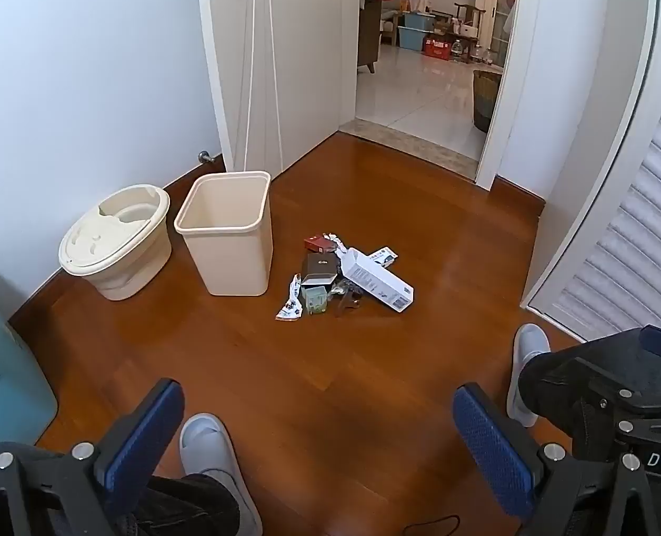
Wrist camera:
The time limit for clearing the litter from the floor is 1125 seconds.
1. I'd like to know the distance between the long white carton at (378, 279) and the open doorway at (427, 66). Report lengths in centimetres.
approximately 369.6 centimetres
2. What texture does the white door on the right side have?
It has slanted louvred slats.
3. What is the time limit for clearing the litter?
1125 seconds
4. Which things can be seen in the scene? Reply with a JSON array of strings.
["beige bin", "lidded cream bucket", "white box", "dark box", "wrappers", "grippers", "grey shoes", "louvred door", "wooden floor"]
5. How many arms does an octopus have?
Eight arms
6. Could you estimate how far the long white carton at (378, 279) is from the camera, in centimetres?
approximately 77.9 centimetres
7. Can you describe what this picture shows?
Two grippers reach in over a reddish-brown wooden floor, where a small pile of boxes and wrappers lies near two pale bins and an open doorway.
